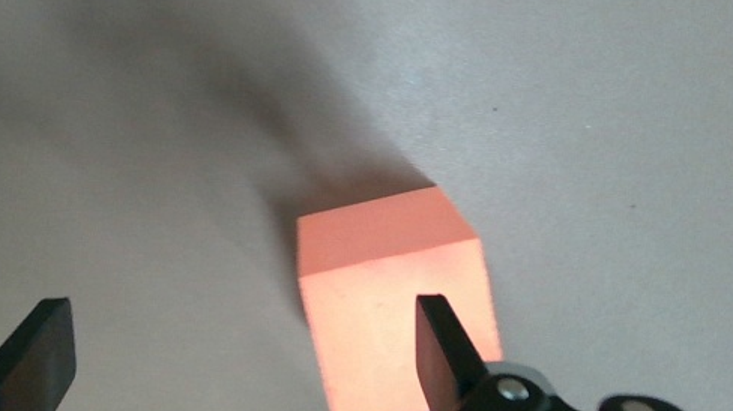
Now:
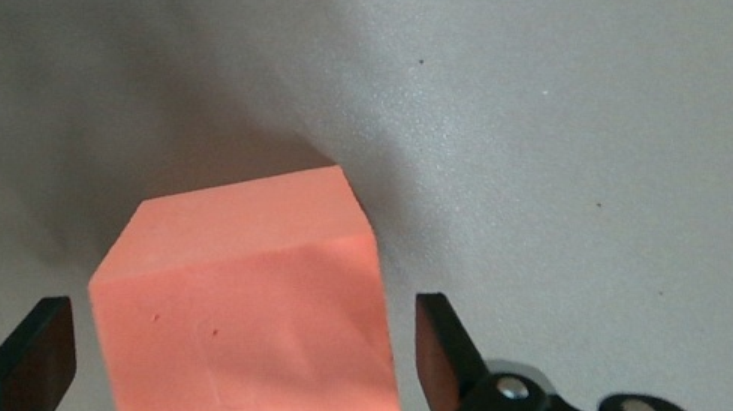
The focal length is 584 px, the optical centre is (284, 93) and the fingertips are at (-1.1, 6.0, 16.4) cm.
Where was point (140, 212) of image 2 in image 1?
[302, 226]
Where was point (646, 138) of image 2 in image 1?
[668, 156]
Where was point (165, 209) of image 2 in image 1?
[321, 223]
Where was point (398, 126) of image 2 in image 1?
[480, 156]
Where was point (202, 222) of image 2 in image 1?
[352, 232]
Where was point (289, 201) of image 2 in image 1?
[410, 216]
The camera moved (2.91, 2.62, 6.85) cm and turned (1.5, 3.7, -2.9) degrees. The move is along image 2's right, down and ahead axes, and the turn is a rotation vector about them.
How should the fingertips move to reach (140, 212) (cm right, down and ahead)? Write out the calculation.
In image 1: (302, 226)
Lens distortion: small
Corrected for the turn = (302, 226) rotated by (-1.5, -3.7, 2.9) degrees = (257, 242)
Disparity in x = 257 - 140 = 117 px
Pixels from centre = 257 - 284 = -27 px
Depth = (focal length * move right - pixels from centre * move ahead) / disparity = (584 * 2.91 - (-27) * 6.85) / 117 = (1699.44 - (-184.95)) / 117 = 1884.39 / 117 = 16.1 cm
Right of the camera = (x - centre x) * depth / focal length = (140 - 284) * 16.1 / 584 = -4.0 cm
Down from the camera = (y - centre y) * depth / focal length = (212 - 93) * 16.1 / 584 = 3.3 cm
From the fingertips = (right, down, depth) - fingertips = (-4.0, 3.3, 16.1) - (-1.1, 6.0, 16.4) = (-2.9, -2.7, -0.3) cm
Would closing now pinch that exact spot? no
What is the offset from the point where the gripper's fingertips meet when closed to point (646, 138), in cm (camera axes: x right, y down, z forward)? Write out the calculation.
In image 1: (668, 156)
Lens distortion: small
Corrected for the turn = (668, 156) rotated by (-1.5, -3.7, 2.9) degrees = (613, 187)
Disparity in y = 187 - 138 = 49 px
Pixels from centre = 187 - 93 = 94 px
Depth = (focal length * move down - pixels from centre * move ahead) / disparity = (584 * 2.62 - 94 * 6.85) / 49 = (1530.08 - 643.9) / 49 = 886.18 / 49 = 18.1 cm
Right of the camera ≈ 11.4 cm
Down from the camera ≈ 1.4 cm
From the fingertips = (right, down, depth) - fingertips = (11.4, 1.4, 18.1) - (-1.1, 6.0, 16.4) = (12.5, -4.6, 1.7) cm
Would closing now pinch that exact spot? no
